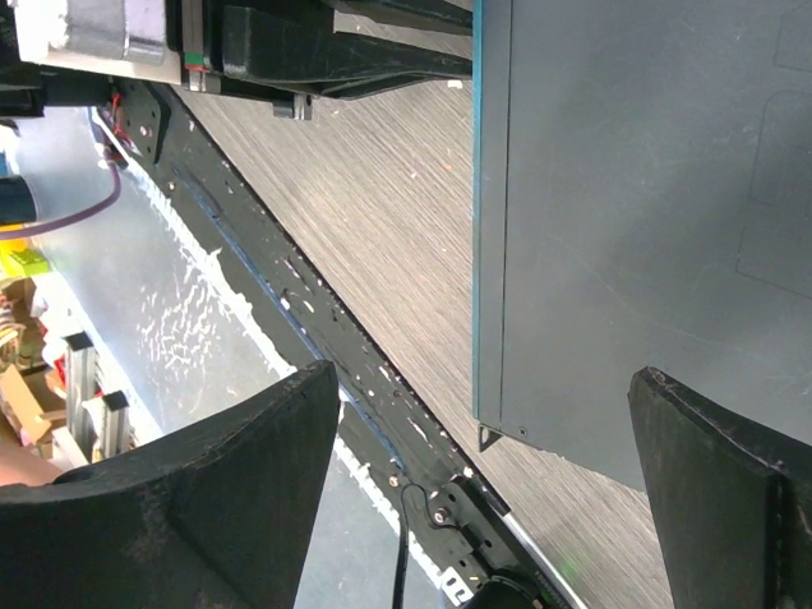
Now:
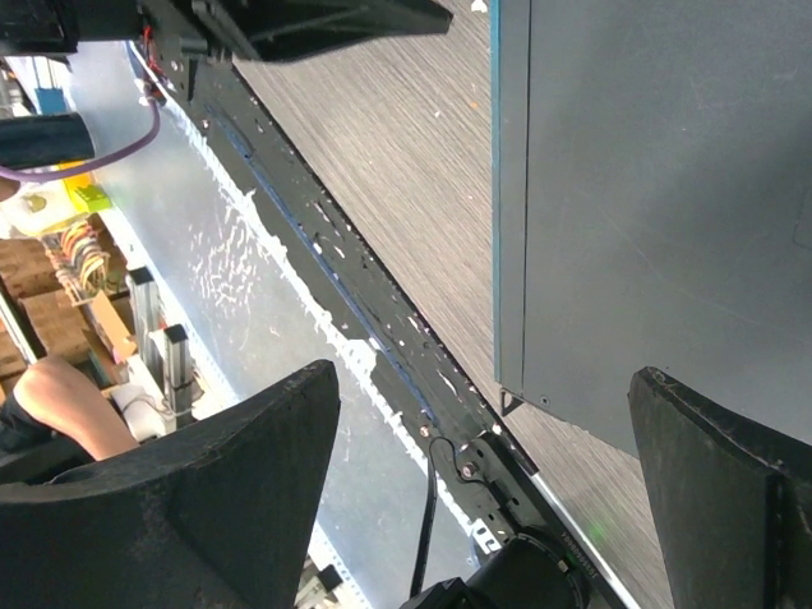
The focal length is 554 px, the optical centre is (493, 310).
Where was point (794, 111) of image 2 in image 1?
[730, 167]
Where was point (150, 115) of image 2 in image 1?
[109, 178]
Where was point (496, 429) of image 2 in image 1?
[467, 472]
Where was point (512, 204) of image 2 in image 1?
[492, 251]
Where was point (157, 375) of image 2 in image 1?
[86, 449]
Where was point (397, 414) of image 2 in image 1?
[364, 466]
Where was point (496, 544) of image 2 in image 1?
[467, 593]
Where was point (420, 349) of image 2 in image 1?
[390, 397]
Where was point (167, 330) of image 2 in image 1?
[106, 397]
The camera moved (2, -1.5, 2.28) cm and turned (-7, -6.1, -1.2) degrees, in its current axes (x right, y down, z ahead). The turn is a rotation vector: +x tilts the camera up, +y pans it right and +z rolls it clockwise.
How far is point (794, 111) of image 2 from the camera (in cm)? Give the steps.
In image 1: (730, 167)
Lens distortion: small
Corrected for the turn = (730, 167) rotated by (7, 6.1, 1.2) degrees = (819, 88)
Shift in x = 819 − 794 = 25 px
Pixels from centre = 819 − 493 = 326 px
Depth = (focal length × move right − pixels from centre × move ahead) ÷ shift = (554 × 2 − 326 × 2.28) ÷ 25 = (1108 − 743.28) ÷ 25 = 364.72 ÷ 25 = 14.6 cm
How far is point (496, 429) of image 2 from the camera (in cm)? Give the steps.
In image 1: (467, 472)
Lens distortion: small
Corrected for the turn = (467, 472) rotated by (7, 6.1, 1.2) degrees = (523, 401)
Shift in y = 401 − 429 = -28 px
Pixels from centre = 401 − 310 = 91 px
Depth = (focal length × move down − pixels from centre × move ahead) ÷ shift = (554 × (-1.5) − 91 × 2.28) ÷ (-28) = (-831 − 207.48) ÷ (-28) = -1038.48 ÷ (-28) = 37.1 cm
